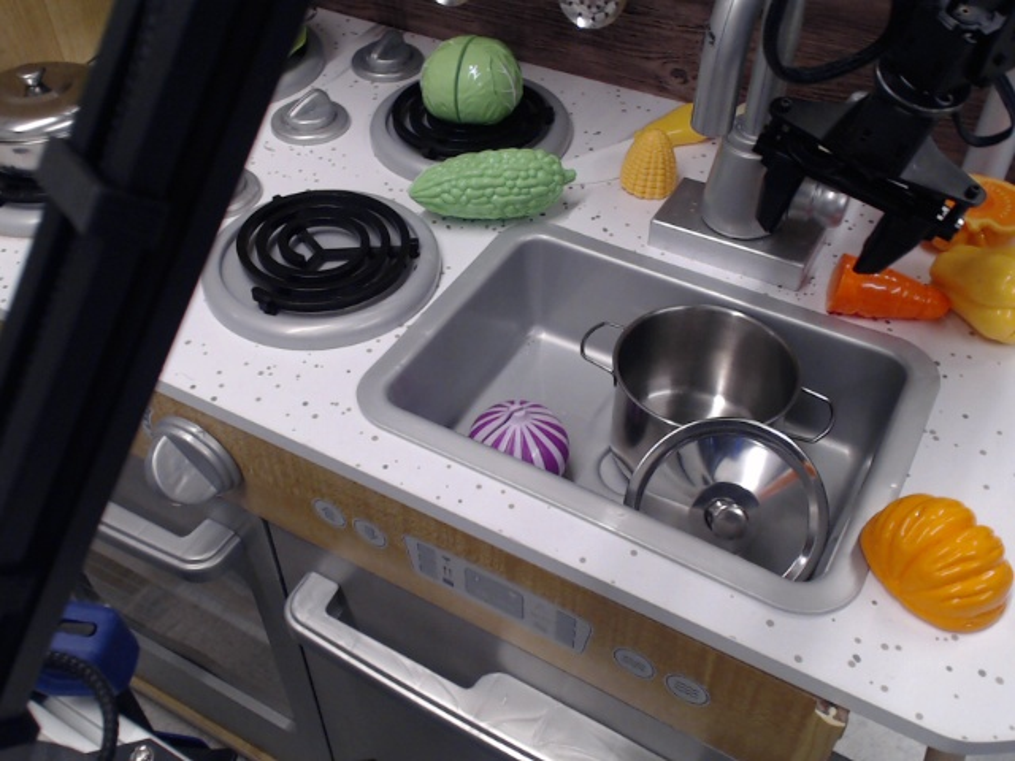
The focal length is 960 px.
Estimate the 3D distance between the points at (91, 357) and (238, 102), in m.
0.050
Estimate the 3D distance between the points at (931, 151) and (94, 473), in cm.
40.0
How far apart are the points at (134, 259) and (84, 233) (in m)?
0.009
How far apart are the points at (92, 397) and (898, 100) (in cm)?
34.6
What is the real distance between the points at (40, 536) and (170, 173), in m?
0.073
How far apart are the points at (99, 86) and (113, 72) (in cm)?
0.4
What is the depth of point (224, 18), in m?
0.150
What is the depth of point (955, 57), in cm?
37.3
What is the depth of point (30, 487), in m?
0.170
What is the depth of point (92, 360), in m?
0.166
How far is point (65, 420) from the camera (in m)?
0.168
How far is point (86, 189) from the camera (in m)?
0.159
